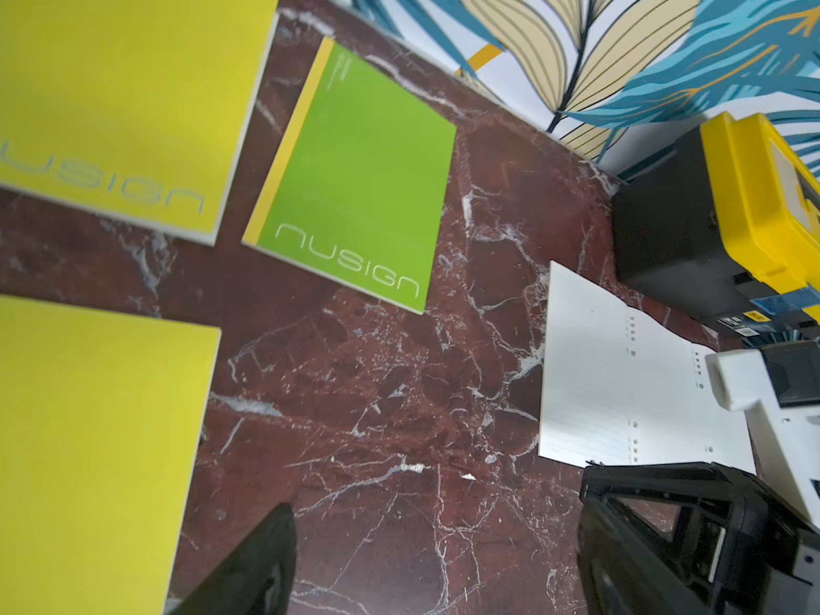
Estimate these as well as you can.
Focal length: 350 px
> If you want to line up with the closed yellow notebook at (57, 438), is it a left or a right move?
left
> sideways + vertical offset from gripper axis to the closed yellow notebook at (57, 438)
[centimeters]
left 19.5 centimeters, then down 4.7 centimeters
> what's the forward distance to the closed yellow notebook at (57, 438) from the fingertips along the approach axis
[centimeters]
7.3 centimeters
